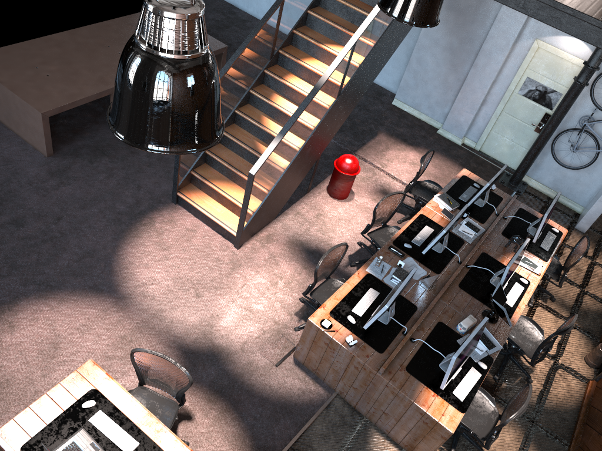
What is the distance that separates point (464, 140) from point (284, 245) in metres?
4.91

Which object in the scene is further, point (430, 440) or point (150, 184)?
point (150, 184)

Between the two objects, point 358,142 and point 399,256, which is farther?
point 358,142

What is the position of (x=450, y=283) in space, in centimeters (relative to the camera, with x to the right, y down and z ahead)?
(174, 68, 608)

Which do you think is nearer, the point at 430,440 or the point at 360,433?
the point at 430,440

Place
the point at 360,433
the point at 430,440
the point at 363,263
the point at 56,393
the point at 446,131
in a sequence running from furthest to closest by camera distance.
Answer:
the point at 446,131 > the point at 363,263 > the point at 360,433 > the point at 430,440 > the point at 56,393

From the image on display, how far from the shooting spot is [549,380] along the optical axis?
255 inches

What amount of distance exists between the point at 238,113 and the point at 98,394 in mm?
4113

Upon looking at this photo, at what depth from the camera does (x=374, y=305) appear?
5689 mm

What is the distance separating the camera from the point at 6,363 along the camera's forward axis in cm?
509

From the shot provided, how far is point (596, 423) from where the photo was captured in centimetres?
574

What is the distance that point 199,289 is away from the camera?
6.22 metres

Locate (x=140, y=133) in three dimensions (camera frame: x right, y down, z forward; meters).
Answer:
(-0.57, -0.33, 1.84)

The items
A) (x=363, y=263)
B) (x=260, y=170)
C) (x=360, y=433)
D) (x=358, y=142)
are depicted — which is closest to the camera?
(x=360, y=433)

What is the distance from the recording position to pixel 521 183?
374 inches

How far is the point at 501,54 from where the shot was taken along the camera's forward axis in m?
8.81

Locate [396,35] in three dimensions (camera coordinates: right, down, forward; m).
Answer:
(1.33, -2.65, 7.27)

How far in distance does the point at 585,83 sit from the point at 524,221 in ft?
8.15

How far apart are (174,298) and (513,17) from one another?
6899 mm

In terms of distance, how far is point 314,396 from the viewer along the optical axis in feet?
18.3

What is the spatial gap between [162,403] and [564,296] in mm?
5927

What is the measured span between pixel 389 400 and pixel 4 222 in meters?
4.91

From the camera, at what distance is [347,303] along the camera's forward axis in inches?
221
